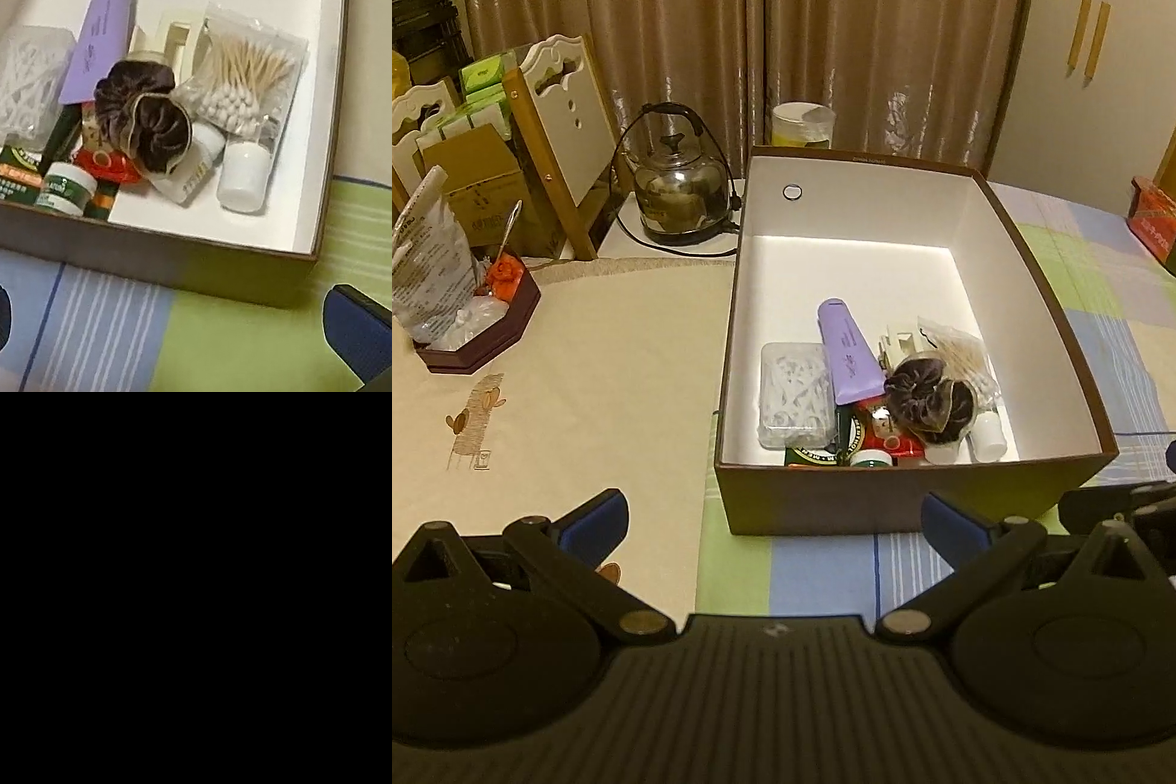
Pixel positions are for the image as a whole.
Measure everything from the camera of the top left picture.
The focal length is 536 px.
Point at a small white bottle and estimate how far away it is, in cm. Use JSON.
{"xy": [243, 176], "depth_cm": 30.6}
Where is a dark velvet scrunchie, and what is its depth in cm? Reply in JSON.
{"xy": [143, 118], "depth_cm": 28.2}
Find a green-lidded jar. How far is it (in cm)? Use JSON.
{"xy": [64, 194], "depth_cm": 31.2}
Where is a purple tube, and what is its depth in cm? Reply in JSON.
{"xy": [98, 38], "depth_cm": 35.4}
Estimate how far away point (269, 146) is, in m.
0.317
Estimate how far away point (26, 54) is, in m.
0.365
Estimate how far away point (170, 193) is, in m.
0.320
